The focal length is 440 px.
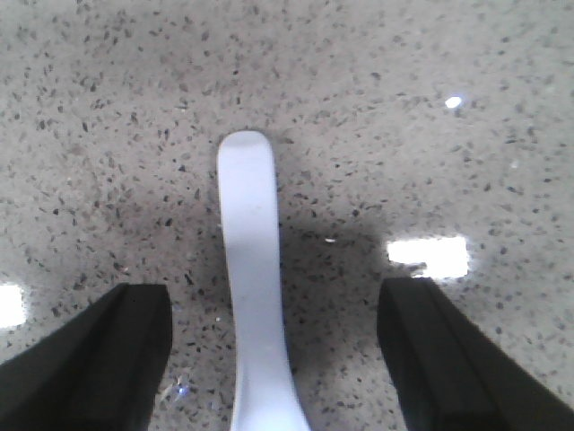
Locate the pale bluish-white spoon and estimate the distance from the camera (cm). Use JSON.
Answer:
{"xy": [256, 287], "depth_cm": 13.0}

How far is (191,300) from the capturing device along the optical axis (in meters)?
0.15

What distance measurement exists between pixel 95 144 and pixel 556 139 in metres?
0.15

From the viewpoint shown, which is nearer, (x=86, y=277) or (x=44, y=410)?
(x=44, y=410)

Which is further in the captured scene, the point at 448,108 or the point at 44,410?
the point at 448,108

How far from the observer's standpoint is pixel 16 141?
0.481ft

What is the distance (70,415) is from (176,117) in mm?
99

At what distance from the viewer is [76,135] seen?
146 millimetres

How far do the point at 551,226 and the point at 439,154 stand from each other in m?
0.04

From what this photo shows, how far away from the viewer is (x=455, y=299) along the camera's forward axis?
0.15 metres

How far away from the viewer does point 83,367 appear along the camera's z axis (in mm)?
77

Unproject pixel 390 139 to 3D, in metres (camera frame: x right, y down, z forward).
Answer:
(0.037, -0.019, 0.147)

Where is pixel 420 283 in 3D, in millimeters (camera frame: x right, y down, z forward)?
(33, 20, 104)

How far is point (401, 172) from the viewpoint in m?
0.15

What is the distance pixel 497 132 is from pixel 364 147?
44 mm

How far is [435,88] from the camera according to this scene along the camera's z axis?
146 millimetres

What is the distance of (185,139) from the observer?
0.15 m
